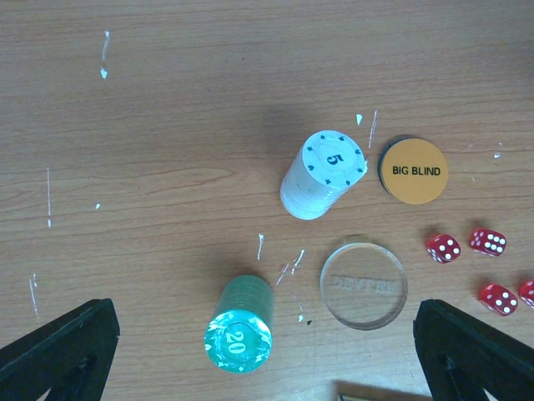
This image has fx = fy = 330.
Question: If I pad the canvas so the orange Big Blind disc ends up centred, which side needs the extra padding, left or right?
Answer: right

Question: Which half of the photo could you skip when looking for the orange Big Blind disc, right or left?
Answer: left

